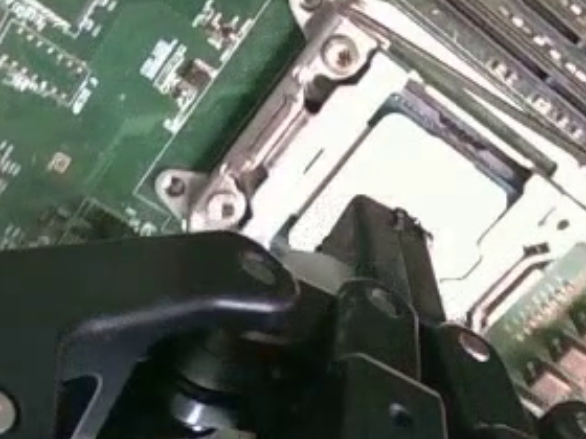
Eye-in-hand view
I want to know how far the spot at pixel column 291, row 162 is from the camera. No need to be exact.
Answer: 20 centimeters
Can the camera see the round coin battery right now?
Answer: no
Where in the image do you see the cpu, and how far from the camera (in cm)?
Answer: column 411, row 191, 20 centimeters
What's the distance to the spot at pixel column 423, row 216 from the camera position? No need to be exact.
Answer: 21 centimeters
